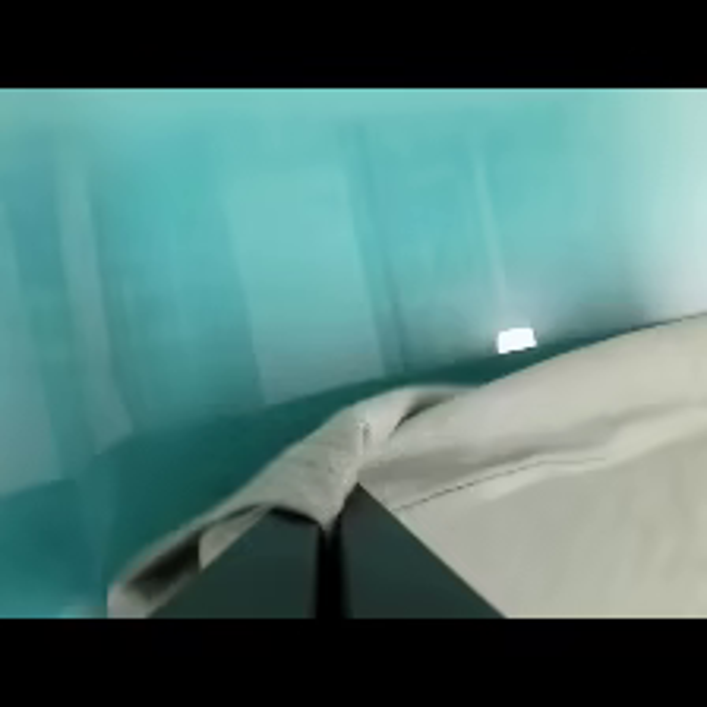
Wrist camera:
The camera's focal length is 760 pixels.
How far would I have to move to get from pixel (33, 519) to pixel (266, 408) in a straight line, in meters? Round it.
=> 0.09
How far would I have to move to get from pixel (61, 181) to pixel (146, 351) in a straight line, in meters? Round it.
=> 0.06
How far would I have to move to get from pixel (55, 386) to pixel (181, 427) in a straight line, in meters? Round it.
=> 0.04
